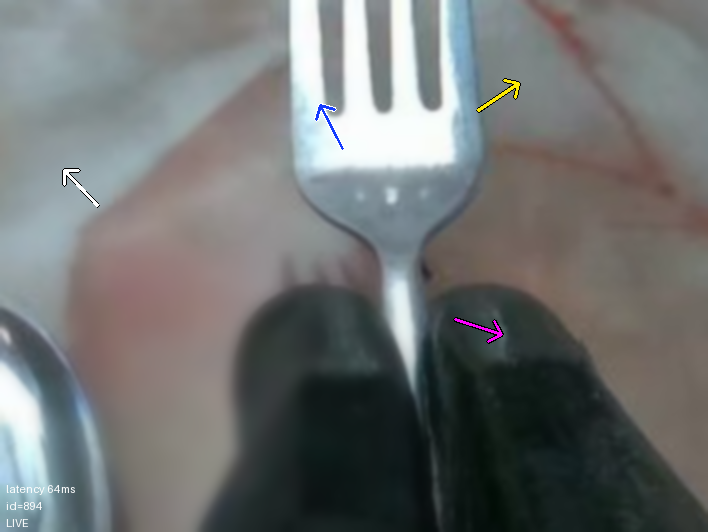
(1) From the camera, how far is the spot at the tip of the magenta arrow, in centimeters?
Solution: 8.4 cm.
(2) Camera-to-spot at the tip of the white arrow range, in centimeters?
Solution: 15.5 cm.
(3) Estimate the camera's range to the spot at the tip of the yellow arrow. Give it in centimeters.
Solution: 17.0 cm.
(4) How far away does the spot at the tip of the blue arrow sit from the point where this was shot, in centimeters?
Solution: 14.0 cm.
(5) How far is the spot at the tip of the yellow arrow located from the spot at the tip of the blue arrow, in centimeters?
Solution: 4.5 cm.
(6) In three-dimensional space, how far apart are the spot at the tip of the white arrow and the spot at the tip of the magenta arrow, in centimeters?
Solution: 9.5 cm.
